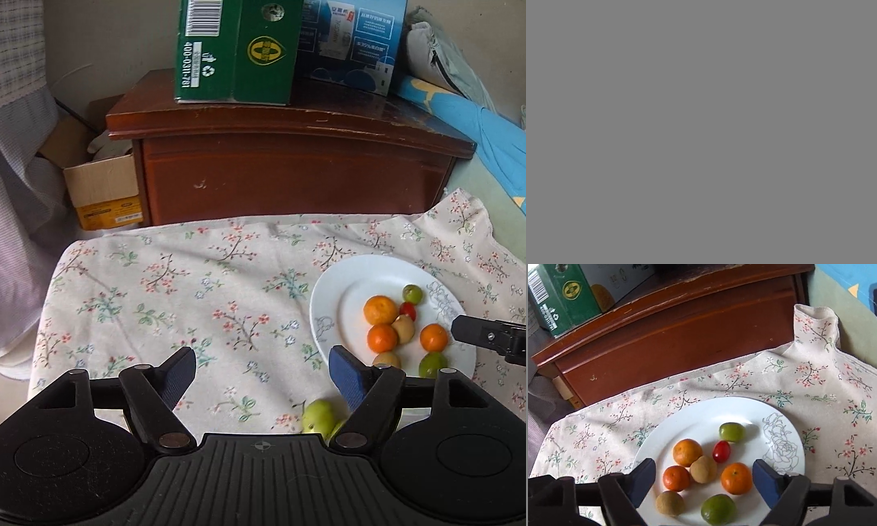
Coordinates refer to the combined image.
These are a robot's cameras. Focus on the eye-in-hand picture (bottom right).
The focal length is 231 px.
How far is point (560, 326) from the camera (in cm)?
30.4
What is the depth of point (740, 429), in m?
0.269
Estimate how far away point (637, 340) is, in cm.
34.2
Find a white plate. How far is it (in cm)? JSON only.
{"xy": [780, 448], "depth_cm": 23.8}
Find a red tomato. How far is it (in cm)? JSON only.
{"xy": [722, 450], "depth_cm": 25.0}
